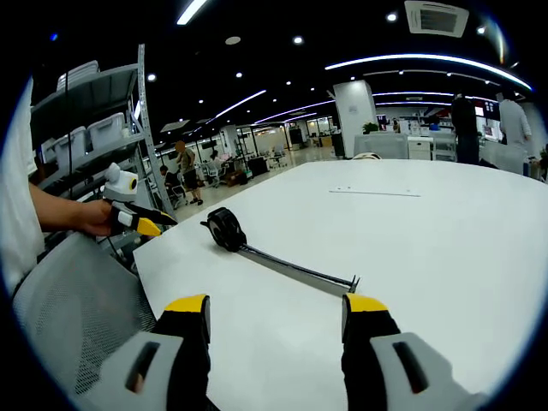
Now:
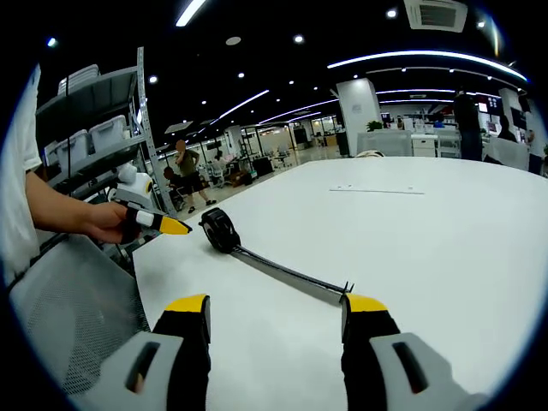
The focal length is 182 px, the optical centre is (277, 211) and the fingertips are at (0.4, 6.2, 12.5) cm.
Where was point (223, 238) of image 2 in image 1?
[229, 237]
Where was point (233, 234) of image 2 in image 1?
[239, 233]
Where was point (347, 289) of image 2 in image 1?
[354, 283]
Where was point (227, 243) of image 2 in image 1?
[233, 242]
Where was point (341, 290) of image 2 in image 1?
[349, 284]
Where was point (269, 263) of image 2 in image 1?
[277, 260]
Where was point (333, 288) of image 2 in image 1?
[342, 282]
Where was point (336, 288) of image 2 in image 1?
[345, 282]
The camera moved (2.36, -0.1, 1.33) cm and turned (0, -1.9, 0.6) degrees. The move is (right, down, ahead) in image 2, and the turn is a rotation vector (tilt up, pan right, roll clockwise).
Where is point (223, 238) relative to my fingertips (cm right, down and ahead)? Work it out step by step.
Match in image 1: (229, 237)
Lens distortion: too large to triangulate
Depth ~ 34.4 cm
Right of the camera ~ -10.7 cm
Down from the camera ~ 5.4 cm
From the fingertips = (right, down, depth) - fingertips = (-10.7, 5.4, 34.4) - (0.4, 6.2, 12.5) = (-11.1, -0.8, 21.9) cm
Is that point where the fingertips would close? no
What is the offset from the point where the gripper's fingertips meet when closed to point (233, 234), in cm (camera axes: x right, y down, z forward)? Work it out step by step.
Match in image 1: (239, 233)
Lens distortion: too large to triangulate
Depth ~ 35.6 cm
Right of the camera ~ -8.8 cm
Down from the camera ~ 4.6 cm
From the fingertips = (right, down, depth) - fingertips = (-8.8, 4.6, 35.6) - (0.4, 6.2, 12.5) = (-9.2, -1.6, 23.1) cm
Is that point where the fingertips would close? no
